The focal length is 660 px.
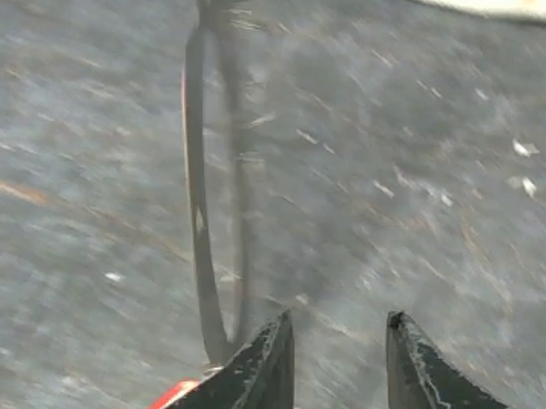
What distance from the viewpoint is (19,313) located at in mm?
362

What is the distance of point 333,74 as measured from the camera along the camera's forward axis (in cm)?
41.1

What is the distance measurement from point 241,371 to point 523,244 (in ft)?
0.784

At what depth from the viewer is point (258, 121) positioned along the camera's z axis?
403 mm

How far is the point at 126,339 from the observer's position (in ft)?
1.098

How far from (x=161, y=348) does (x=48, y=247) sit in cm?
10.2

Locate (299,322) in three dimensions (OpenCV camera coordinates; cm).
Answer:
(1.3, 5.7, 31.5)

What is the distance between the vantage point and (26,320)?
0.358 metres

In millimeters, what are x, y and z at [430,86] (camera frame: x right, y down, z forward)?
(93, -69, 386)

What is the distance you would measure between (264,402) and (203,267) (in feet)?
0.841

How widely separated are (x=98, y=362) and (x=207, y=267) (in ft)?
0.231

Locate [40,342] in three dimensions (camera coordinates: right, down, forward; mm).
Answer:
(-117, 71, 346)

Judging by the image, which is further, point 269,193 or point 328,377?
point 269,193

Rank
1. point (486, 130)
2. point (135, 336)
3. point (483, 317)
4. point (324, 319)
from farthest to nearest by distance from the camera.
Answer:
point (486, 130) → point (135, 336) → point (324, 319) → point (483, 317)

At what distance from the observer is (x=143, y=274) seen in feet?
1.167

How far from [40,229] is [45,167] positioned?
4.7 cm

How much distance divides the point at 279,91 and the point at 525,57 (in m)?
0.147

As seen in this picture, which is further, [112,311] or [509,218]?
[112,311]

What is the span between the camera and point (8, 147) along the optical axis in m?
0.444

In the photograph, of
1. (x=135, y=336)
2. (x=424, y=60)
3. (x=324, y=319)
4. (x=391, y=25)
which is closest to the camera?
(x=324, y=319)

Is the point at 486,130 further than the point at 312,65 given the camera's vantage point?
No

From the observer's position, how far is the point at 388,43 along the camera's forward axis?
415 mm

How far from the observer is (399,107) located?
0.382m
